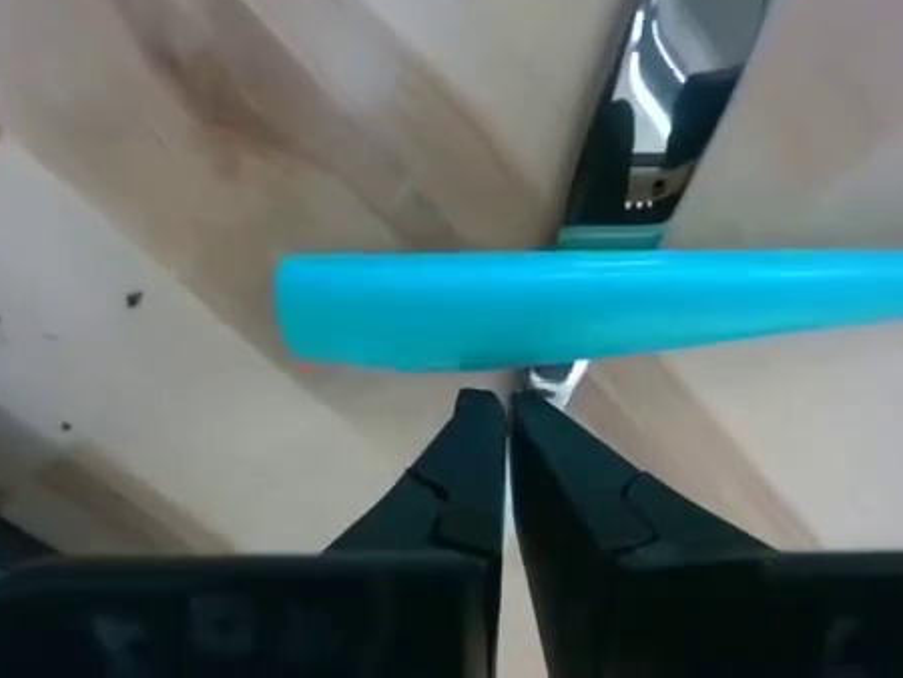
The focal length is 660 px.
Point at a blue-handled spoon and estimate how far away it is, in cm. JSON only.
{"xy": [621, 309], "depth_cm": 9.8}
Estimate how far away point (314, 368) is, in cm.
12.4
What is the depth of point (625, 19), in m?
0.095
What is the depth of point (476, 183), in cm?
10.7
